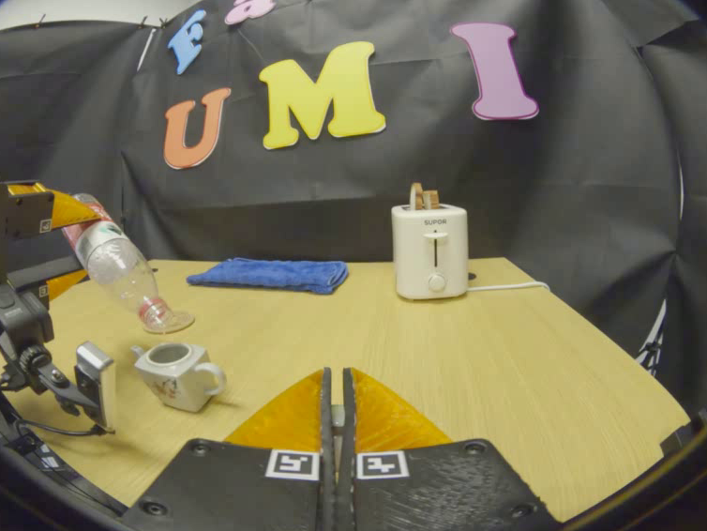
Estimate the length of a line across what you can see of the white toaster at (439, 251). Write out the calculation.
True span ≈ 12.3 cm
Edge pixels: (393, 251), (467, 251)
Apparent span = 467 - 393 = 74 px
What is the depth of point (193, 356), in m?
0.225
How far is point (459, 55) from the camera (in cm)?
53.0
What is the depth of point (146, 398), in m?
0.220
